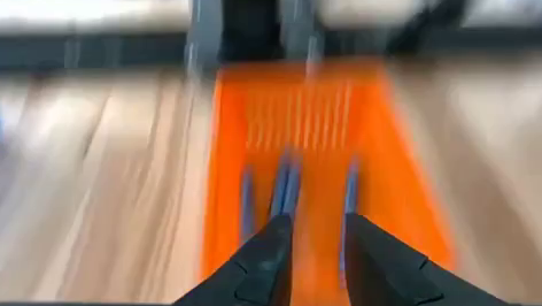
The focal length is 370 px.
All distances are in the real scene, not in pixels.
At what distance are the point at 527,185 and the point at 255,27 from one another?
0.25m

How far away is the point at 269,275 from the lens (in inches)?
2.63

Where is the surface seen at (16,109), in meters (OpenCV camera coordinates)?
(-0.217, -0.037, 0.327)

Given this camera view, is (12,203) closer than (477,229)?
No

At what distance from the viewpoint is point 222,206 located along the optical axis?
7.77 inches

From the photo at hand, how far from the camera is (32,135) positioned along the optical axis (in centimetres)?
30.4

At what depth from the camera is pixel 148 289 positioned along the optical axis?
0.688ft

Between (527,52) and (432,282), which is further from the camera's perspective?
(527,52)

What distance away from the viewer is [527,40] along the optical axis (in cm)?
36.7

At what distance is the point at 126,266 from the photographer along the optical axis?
0.722 ft

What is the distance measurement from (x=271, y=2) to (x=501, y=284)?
0.27 metres

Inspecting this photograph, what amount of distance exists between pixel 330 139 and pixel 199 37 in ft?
0.55

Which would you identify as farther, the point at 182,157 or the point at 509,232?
the point at 182,157

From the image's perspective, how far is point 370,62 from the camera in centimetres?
36.1

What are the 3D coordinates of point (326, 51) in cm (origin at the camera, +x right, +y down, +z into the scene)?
(5.2, -9.4, 34.6)

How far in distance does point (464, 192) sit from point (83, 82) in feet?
1.11

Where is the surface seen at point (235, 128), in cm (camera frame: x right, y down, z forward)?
(-2.4, -1.7, 26.2)

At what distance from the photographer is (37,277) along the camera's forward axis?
0.22m

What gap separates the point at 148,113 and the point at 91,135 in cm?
4.8

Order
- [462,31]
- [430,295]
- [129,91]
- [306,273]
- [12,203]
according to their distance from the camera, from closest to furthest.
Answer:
[430,295]
[306,273]
[12,203]
[129,91]
[462,31]

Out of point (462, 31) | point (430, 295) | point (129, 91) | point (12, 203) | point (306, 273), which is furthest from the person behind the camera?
point (462, 31)

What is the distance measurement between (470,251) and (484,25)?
10.72 inches

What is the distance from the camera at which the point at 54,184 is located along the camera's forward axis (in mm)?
267
